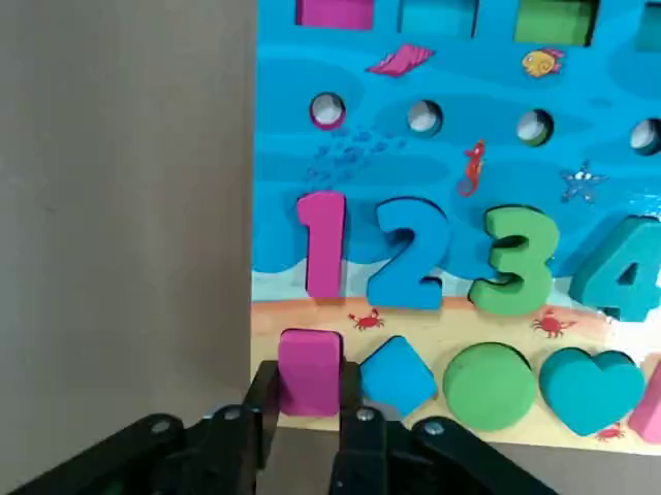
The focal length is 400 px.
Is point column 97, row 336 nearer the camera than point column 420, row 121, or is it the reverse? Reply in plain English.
The nearer one is point column 420, row 121.
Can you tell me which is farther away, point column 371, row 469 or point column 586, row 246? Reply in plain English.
The farther one is point column 586, row 246.
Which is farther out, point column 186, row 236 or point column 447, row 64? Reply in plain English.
That's point column 186, row 236.
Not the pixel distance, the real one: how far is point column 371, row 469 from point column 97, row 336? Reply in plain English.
It's about 13 cm.
